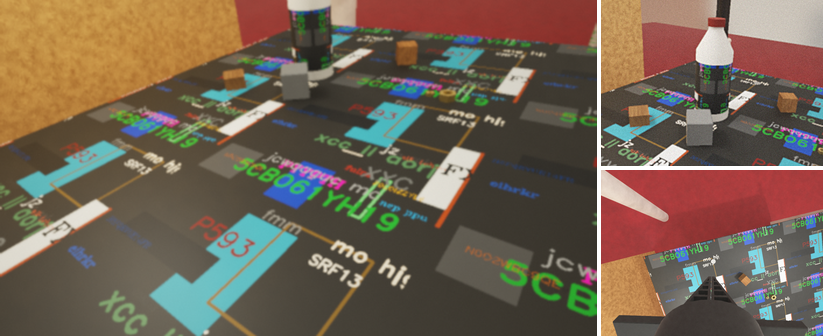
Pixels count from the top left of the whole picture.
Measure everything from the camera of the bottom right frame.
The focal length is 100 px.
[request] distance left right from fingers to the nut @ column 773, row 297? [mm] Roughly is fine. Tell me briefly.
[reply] Close to 273 millimeters to the right.
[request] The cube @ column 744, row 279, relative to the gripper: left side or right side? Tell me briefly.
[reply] Right.
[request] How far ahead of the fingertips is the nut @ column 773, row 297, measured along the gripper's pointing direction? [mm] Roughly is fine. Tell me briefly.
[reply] 250 millimeters or so.
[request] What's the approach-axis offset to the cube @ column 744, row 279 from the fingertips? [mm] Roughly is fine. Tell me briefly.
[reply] Something like 224 millimeters.
